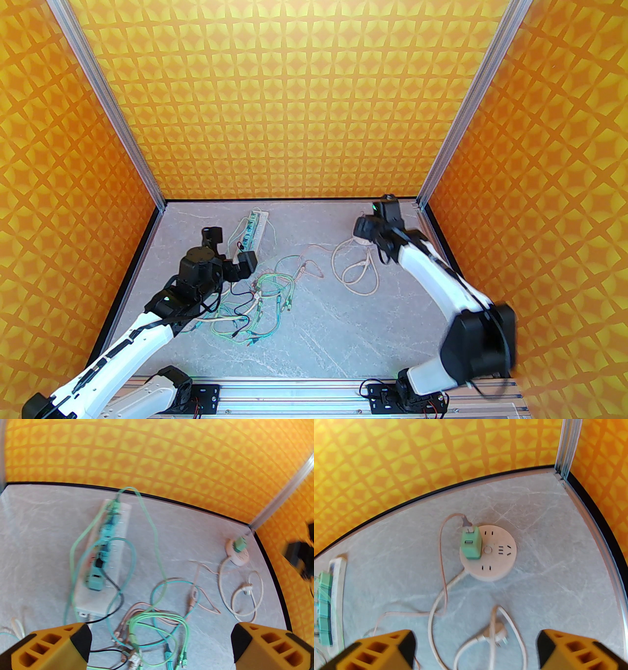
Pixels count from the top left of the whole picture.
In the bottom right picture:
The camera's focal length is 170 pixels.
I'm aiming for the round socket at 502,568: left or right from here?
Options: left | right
right
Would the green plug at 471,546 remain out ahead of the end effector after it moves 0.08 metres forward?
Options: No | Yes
Yes
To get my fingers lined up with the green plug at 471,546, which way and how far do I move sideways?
0.004 metres left
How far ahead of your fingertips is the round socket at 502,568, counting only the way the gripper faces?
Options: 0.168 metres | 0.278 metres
0.168 metres
